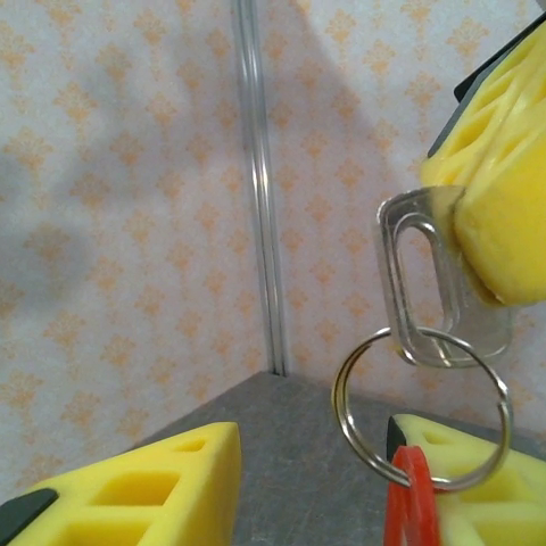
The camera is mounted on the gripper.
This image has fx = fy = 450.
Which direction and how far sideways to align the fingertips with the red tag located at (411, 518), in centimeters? 1.5 cm right, approximately.
